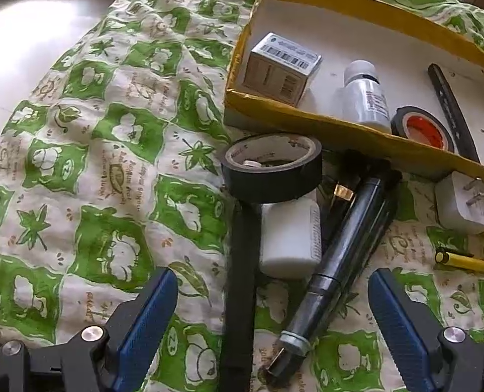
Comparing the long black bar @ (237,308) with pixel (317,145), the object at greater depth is pixel (317,145).
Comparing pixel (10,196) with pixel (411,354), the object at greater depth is pixel (10,196).
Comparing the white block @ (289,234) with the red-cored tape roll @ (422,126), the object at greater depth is the red-cored tape roll.
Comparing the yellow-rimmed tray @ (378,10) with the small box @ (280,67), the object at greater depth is the yellow-rimmed tray.
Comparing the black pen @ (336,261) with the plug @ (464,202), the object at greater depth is the plug.
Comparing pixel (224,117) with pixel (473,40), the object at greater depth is pixel (473,40).
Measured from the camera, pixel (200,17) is 26 centimeters away.
